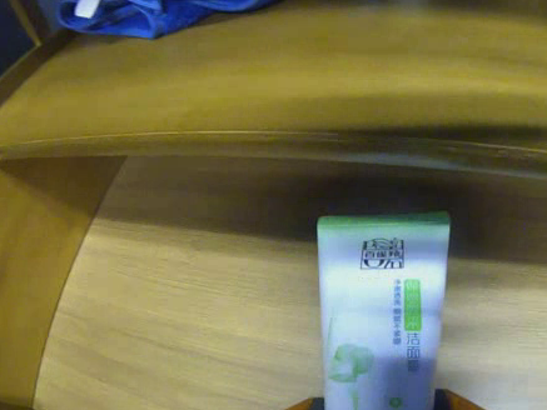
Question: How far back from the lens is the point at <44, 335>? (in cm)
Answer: 28

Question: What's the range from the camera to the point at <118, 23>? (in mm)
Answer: 226

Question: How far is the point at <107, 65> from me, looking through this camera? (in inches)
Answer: 8

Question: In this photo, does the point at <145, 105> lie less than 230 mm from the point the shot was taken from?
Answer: yes

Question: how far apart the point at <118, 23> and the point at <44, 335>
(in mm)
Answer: 268

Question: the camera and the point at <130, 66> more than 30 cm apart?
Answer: no

